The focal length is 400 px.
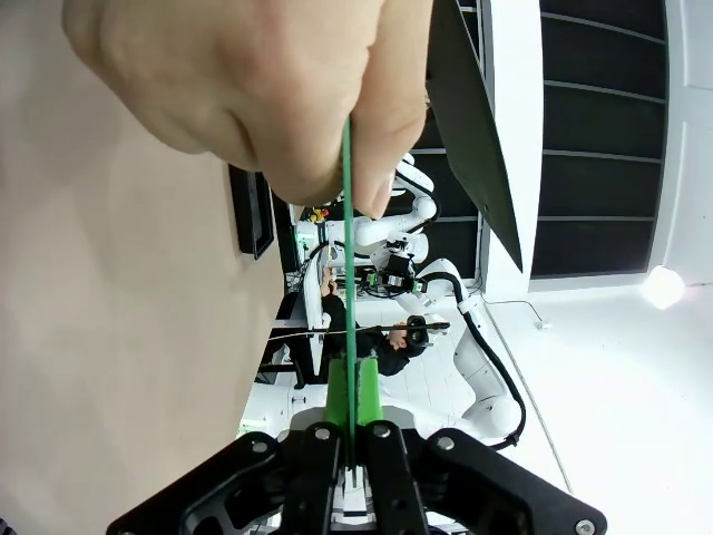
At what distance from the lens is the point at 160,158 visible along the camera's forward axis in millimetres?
389

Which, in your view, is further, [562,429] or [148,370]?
[562,429]

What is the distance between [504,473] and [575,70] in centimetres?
510.6

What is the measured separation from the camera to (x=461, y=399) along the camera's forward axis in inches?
134.33

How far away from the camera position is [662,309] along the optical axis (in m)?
4.253

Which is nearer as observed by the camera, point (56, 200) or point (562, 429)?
point (56, 200)

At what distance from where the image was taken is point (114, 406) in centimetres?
28.2

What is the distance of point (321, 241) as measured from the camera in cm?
194.3

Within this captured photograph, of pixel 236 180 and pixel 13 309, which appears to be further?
pixel 236 180

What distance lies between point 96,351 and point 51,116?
0.182 metres

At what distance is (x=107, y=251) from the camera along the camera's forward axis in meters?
0.293

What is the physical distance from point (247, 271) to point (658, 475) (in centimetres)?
339.6

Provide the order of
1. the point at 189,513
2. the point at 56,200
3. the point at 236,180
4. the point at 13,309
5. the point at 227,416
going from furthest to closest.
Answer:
the point at 236,180 → the point at 227,416 → the point at 56,200 → the point at 13,309 → the point at 189,513

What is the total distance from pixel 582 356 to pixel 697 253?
234.5cm

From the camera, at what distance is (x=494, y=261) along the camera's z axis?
4.761m

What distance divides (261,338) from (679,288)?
309.4cm

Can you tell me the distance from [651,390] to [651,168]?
310.5 centimetres

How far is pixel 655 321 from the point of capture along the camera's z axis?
4064mm

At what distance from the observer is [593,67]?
3.756m

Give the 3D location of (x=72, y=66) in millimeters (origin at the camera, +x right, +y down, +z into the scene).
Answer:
(-217, -159, 225)

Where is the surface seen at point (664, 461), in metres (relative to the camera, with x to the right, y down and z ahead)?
(2.519, 1.532, 2.320)

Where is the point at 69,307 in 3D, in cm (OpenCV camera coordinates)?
(-20.7, 2.4, 24.0)

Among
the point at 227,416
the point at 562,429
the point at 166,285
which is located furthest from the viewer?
the point at 562,429
